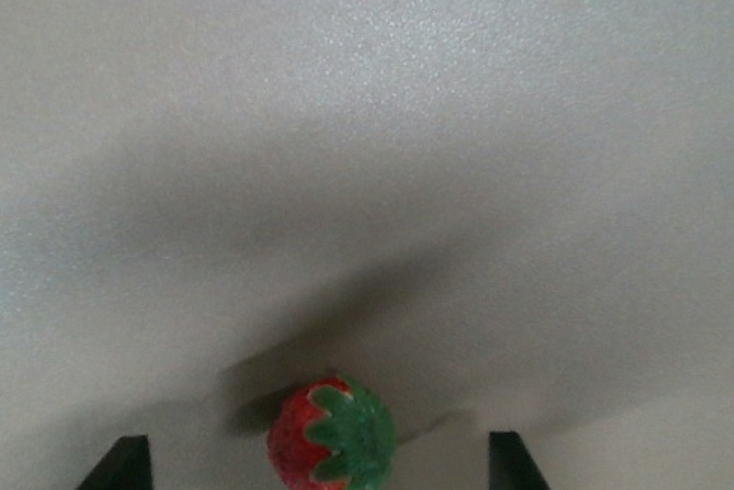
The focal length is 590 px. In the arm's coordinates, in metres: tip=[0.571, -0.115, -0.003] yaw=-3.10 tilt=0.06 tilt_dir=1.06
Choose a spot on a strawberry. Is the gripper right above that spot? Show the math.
Strawberry: at (331, 440)
Spot straight below the gripper: (321, 448)
Offset right in the picture ≈ 0.005 m
Offset up in the picture ≈ 0.014 m
Picture right, in the arm's axes = (cos(yaw), sin(yaw)) = (cos(-3.10), sin(-3.10)) = (-0.999, -0.042)
Picture up, in the arm's axes = (-sin(yaw), cos(yaw)) = (0.042, -0.999)
Move = offset right · picture right + offset up · picture up = 0.005 · (-0.999, -0.042) + 0.014 · (0.042, -0.999) = (-0.004, -0.014) m
Goal = tip + move = (0.571, -0.115) + (-0.004, -0.014) = (0.567, -0.129) m
Distance to move = √((-0.004)² + (-0.014)²) = 0.015 m
Lined up (within 0.02 m)? 0.015 < 0.02, so yes
